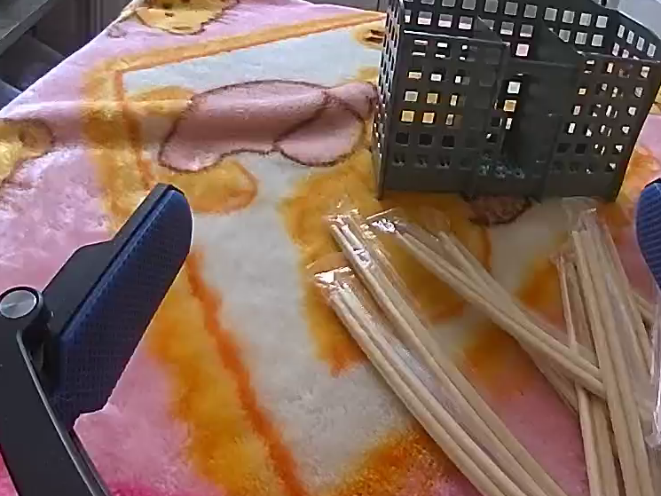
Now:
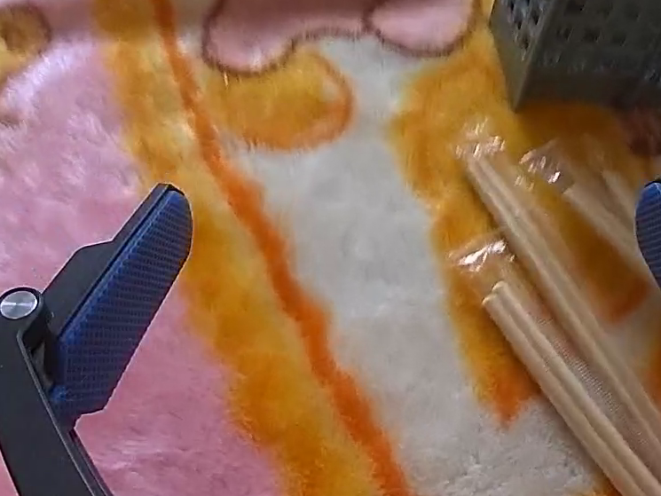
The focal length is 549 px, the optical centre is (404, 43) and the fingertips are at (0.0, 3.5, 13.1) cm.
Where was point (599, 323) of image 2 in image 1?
[421, 322]
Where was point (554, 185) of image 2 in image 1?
[391, 235]
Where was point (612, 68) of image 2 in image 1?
[450, 164]
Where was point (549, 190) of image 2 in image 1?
[389, 239]
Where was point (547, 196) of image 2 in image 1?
[388, 244]
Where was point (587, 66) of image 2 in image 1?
[429, 164]
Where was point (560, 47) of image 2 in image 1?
[402, 150]
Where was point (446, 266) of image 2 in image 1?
[306, 280]
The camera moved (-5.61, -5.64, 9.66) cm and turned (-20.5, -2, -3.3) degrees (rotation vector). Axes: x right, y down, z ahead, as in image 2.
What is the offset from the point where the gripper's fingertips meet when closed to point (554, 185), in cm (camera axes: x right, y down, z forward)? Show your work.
In image 1: (391, 235)
Lens distortion: small
With the camera's turn undone = (391, 235) rotated by (20.5, 2, 3.3) degrees = (406, 31)
Shift in y = 31 - 185 = -154 px
Pixels from centre = 31 - 43 = -12 px
Depth = (focal length · move down - pixels from centre · move ahead) / shift = (549 · (-5.64) - (-12) · 9.66) / (-154) = (-3096.36 - (-115.92)) / (-154) = -2980.44 / (-154) = 19.4 cm
Right of the camera ≈ 5.5 cm
Down from the camera ≈ 5.2 cm
From the fingertips = (right, down, depth) - fingertips = (5.5, 5.2, 19.4) - (0.0, 3.5, 13.1) = (5.5, 1.7, 6.3) cm
If I closed now, would that point be between the fingertips? no
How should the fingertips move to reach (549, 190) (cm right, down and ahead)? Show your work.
In image 1: (389, 239)
Lens distortion: small
With the camera's turn undone = (389, 239) rotated by (20.5, 2, 3.3) degrees = (404, 34)
Shift in y = 34 - 190 = -156 px
Pixels from centre = 34 - 43 = -9 px
Depth = (focal length · move down - pixels from centre · move ahead) / shift = (549 · (-5.64) - (-9) · 9.66) / (-156) = (-3096.36 - (-86.94)) / (-156) = -3009.42 / (-156) = 19.3 cm
Right of the camera ≈ 5.4 cm
Down from the camera ≈ 5.4 cm
From the fingertips = (right, down, depth) - fingertips = (5.4, 5.4, 19.3) - (0.0, 3.5, 13.1) = (5.4, 1.9, 6.2) cm
If I closed now, would that point be between the fingertips? no
